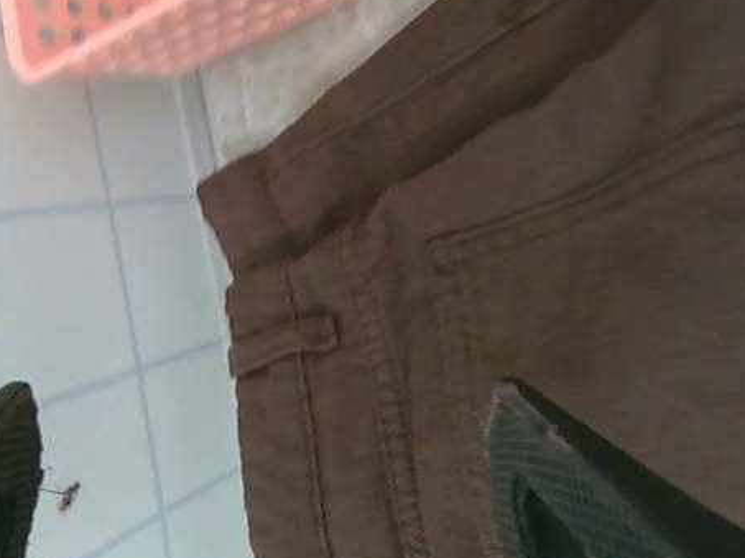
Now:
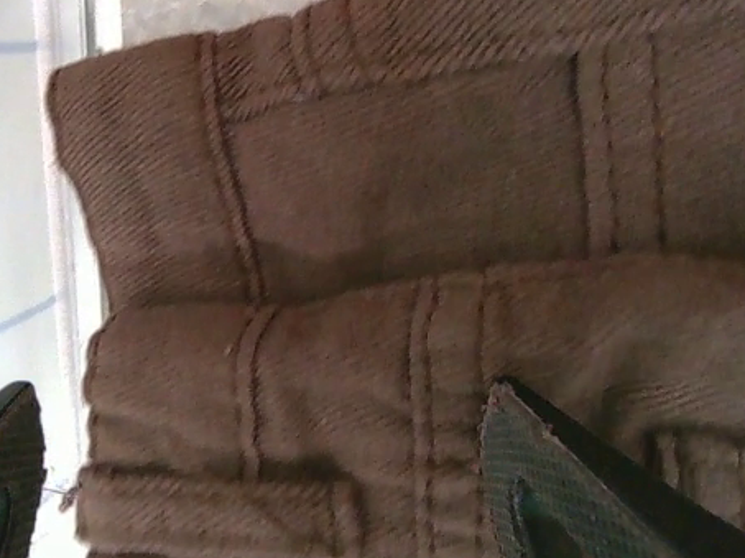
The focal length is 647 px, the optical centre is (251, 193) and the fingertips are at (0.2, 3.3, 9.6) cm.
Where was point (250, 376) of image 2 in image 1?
[285, 277]
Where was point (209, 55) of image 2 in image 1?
[255, 159]
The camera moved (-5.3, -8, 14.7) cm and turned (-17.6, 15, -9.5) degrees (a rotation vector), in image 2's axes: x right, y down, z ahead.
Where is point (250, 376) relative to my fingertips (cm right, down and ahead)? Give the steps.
Match in image 1: (285, 277)
Lens distortion: small
Without the rotation = (285, 277) rotated by (17.6, -15, 9.5) degrees = (115, 66)
Parallax in y = 66 - 376 = -310 px
Pixels from centre = 66 - 193 = -127 px
Depth = (focal length * move down - pixels from centre * move ahead) / parallax = (647 * (-8) - (-127) * 14.7) / (-310) = (-5176 - (-1866.9)) / (-310) = -3309.1 / (-310) = 10.7 cm
Right of the camera = (x - centre x) * depth / focal length = (250 - 251) * 10.7 / 647 = 0.0 cm
Down from the camera = (y - centre y) * depth / focal length = (376 - 193) * 10.7 / 647 = 3.0 cm
Offset = (right, down, depth) - fingertips = (0.0, 3.0, 10.7) - (0.2, 3.3, 9.6) = (-0.2, -0.3, 1.1) cm
Would closing now pinch that exact spot? maybe
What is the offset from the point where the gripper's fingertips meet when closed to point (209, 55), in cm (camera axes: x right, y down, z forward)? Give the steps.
Match in image 1: (255, 159)
Lens distortion: small
Without the rotation = (255, 159) rotated by (17.6, -15, 9.5) degrees = (100, -69)
Parallax in y = -69 - 55 = -124 px
Pixels from centre = -69 - 193 = -262 px
Depth = (focal length * move down - pixels from centre * move ahead) / parallax = (647 * (-8) - (-262) * 14.7) / (-124) = (-5176 - (-3851.4)) / (-124) = -1324.6 / (-124) = 10.7 cm
Right of the camera = (x - centre x) * depth / focal length = (209 - 251) * 10.7 / 647 = -0.7 cm
Down from the camera = (y - centre y) * depth / focal length = (55 - 193) * 10.7 / 647 = -2.3 cm
Offset = (right, down, depth) - fingertips = (-0.7, -2.3, 10.7) - (0.2, 3.3, 9.6) = (-0.9, -5.6, 1.1) cm
Would closing now pinch that exact spot? no
